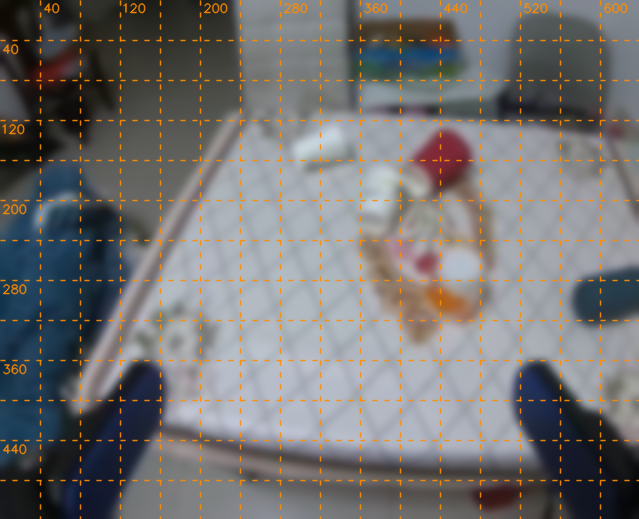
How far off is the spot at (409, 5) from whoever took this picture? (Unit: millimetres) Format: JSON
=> {"result_mm": 1421}
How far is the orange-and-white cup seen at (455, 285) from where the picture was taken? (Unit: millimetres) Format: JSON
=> {"result_mm": 560}
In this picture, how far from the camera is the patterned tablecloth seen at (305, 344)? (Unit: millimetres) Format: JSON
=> {"result_mm": 616}
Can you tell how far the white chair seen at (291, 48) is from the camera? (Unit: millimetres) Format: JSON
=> {"result_mm": 1479}
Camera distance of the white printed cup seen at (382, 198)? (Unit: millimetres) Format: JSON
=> {"result_mm": 711}
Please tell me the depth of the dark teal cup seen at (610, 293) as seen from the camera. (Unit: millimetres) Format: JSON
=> {"result_mm": 555}
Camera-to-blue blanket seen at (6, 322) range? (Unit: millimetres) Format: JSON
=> {"result_mm": 941}
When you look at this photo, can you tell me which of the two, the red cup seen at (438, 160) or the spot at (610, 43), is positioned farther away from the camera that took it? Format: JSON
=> {"result": "spot at (610, 43)"}
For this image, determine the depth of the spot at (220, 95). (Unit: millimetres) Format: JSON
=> {"result_mm": 2484}
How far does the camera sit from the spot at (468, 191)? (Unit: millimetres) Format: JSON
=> {"result_mm": 794}
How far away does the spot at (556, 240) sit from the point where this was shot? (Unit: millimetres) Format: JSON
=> {"result_mm": 703}
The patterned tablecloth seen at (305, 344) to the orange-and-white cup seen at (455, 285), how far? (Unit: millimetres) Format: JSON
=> {"result_mm": 226}
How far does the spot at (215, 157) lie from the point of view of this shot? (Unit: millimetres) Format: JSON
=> {"result_mm": 907}
